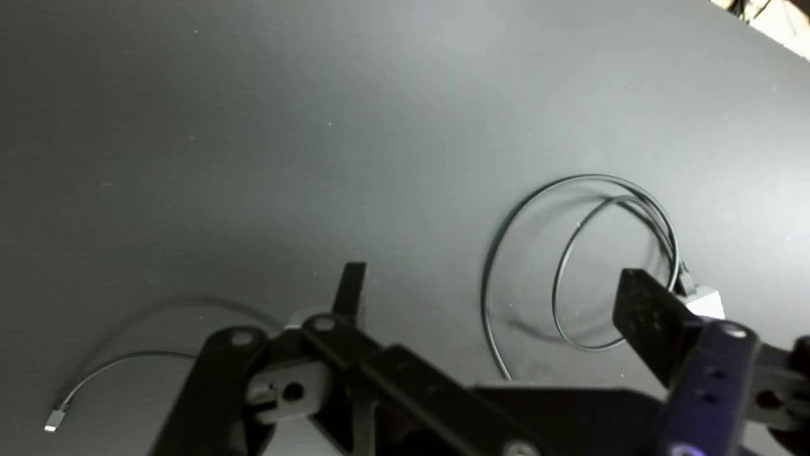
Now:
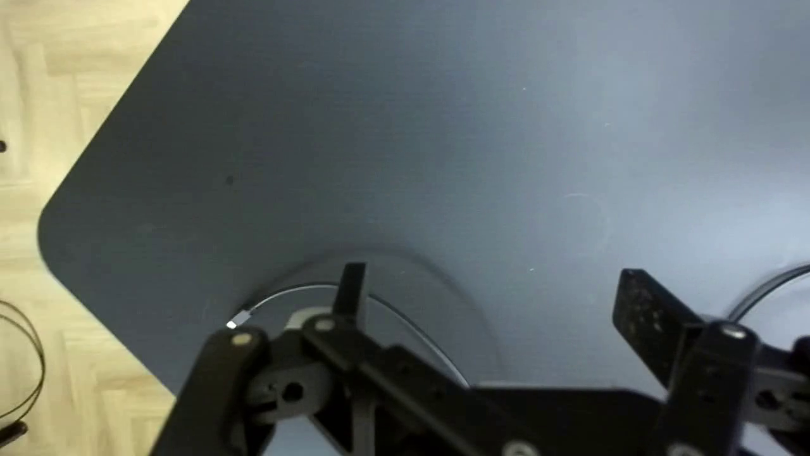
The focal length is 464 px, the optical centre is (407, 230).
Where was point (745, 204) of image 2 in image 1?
[467, 157]
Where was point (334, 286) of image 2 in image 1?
[142, 350]
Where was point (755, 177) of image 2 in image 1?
[466, 132]
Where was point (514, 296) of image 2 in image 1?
[310, 300]
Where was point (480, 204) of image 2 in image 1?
[247, 229]
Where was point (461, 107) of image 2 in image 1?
[192, 145]
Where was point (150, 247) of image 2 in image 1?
out of view
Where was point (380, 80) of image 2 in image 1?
[102, 142]
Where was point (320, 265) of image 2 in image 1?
[120, 336]
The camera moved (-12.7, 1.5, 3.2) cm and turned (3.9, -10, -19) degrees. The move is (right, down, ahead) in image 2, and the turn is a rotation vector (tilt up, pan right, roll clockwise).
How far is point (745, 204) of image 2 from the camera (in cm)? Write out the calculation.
Same point in image 1: (467, 157)
Lens distortion: small
Without the rotation = (467, 157) rotated by (-3.9, 10, 19) degrees = (566, 224)
Disparity in x = 566 − 745 = -179 px
Pixels from centre = 566 − 407 = 159 px
Depth = (focal length × move right − pixels from centre × move ahead) / disparity = (464 × (-12.7) − 159 × 3.2) / (-179) = (-5892.8 − 508.8) / (-179) = -6401.6 / (-179) = 35.8 cm
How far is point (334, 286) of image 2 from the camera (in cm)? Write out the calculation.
Same point in image 1: (142, 350)
Lens distortion: small
Without the rotation = (142, 350) rotated by (-3.9, 10, 19) degrees = (210, 298)
Disparity in x = 210 − 334 = -124 px
Pixels from centre = 210 − 407 = -197 px
Depth = (focal length × move right − pixels from centre × move ahead) / disparity = (464 × (-12.7) − (-197) × 3.2) / (-124) = (-5892.8 − (-630.4)) / (-124) = -5262.4 / (-124) = 42.4 cm
